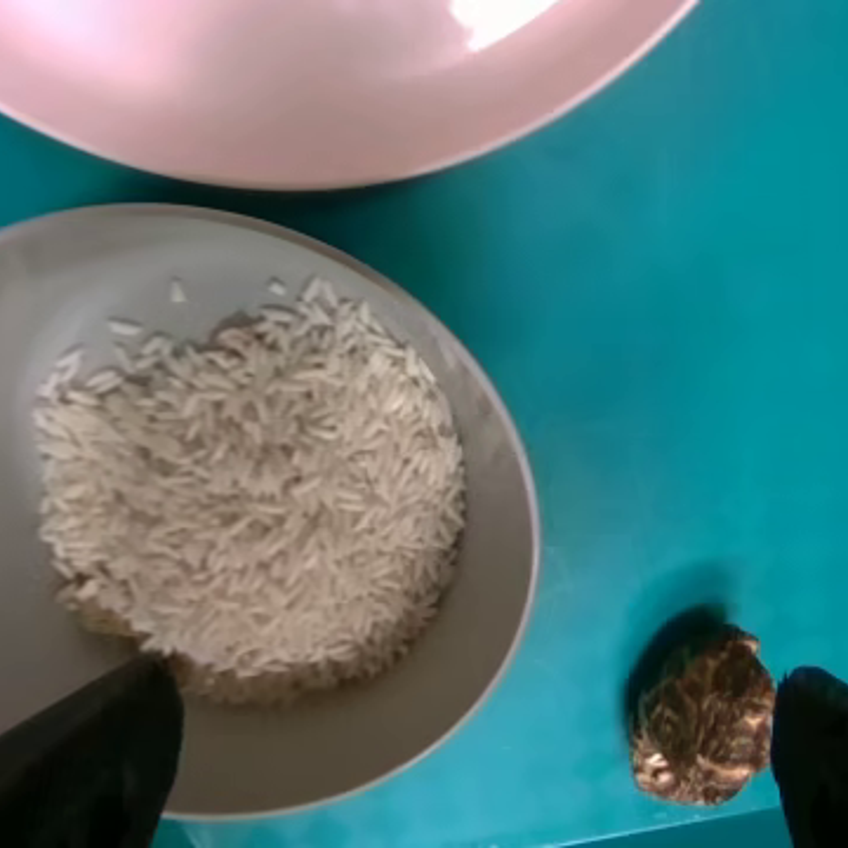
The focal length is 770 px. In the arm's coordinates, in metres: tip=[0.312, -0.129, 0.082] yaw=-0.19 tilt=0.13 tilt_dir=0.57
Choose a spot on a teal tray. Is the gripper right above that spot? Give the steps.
Teal tray: at (809, 330)
Where the gripper would land: (442, 459)
Gap right in the picture ≈ 0.086 m
Gap up in the picture ≈ 0.024 m
Picture right, in the arm's axes = (cos(yaw), sin(yaw)) = (cos(-0.19), sin(-0.19)) = (0.982, -0.189)
Picture up, in the arm's axes = (-sin(yaw), cos(yaw)) = (0.189, 0.982)
Move = gap right · picture right + gap up · picture up = 0.086 · (0.982, -0.189) + 0.024 · (0.189, 0.982) = (0.089, 0.007) m
New position = tip + move = (0.312, -0.129) + (0.089, 0.007) = (0.401, -0.122) m
Length of the move = √(0.089² + 0.007²) = 0.089 m
Lined up (within 0.02 m)? 0.089 ≥ 0.02, so no
